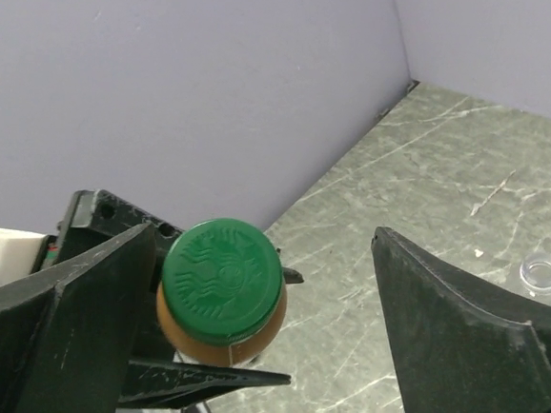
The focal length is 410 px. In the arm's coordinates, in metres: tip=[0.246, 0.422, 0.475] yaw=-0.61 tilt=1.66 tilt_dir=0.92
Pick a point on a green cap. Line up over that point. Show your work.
Green cap: pixel (221, 275)
Going straight down, the gripper lands: below the image
Error right in the image ≈ -0.008 m
Error up in the image ≈ -0.022 m, ignoring height (the point only appears above the landing spot because of the viewpoint)
Image right, in the arm's axes = (cos(yaw), sin(yaw)) = (cos(-0.61), sin(-0.61)) = (0.820, -0.573)
Image up, in the arm's axes = (-sin(yaw), cos(yaw)) = (0.573, 0.820)
Move = error right × image right + error up × image up = -0.008 × (0.820, -0.573) + (-0.022) × (0.573, 0.820) = (-0.019, -0.013) m
Target = tip + move = (0.246, 0.422) + (-0.019, -0.013) = (0.227, 0.409) m
Length of the move = √((-0.019)² + (-0.013)²) = 0.023 m
Lined up already (within 0.02 m)? 0.023 ≥ 0.02, so no
